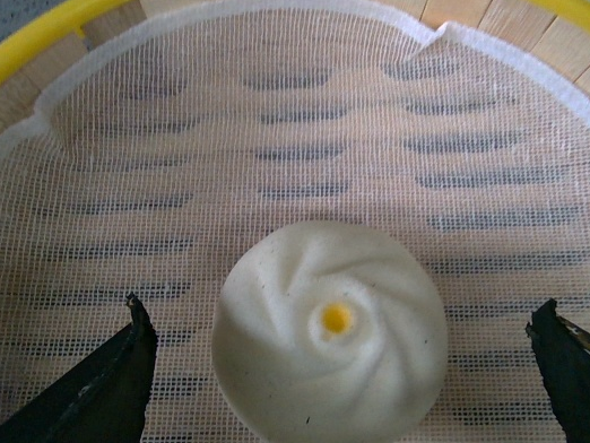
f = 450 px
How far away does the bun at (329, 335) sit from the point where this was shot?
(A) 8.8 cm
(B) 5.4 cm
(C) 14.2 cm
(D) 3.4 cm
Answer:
(A)
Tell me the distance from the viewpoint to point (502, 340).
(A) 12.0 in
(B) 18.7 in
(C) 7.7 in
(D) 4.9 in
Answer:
(D)
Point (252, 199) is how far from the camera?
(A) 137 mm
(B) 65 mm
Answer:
(A)
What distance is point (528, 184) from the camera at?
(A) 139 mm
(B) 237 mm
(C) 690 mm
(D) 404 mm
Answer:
(A)
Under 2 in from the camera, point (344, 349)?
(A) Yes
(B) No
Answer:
(B)
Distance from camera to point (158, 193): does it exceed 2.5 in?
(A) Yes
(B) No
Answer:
(A)
